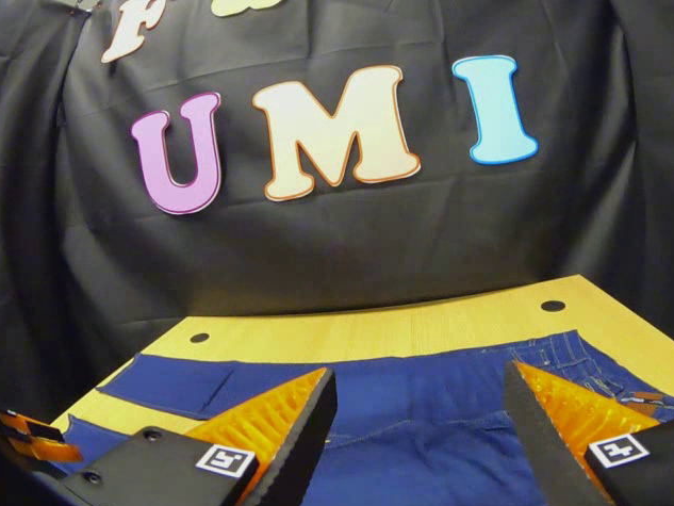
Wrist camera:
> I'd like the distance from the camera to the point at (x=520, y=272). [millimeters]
798 millimeters.
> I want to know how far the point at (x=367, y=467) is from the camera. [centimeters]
33.9 centimeters.
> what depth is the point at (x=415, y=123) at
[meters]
0.740 meters.
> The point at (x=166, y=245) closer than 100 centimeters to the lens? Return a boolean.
True
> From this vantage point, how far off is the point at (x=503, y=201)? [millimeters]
753 millimeters.
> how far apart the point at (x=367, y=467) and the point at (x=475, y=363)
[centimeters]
28.6 centimeters.
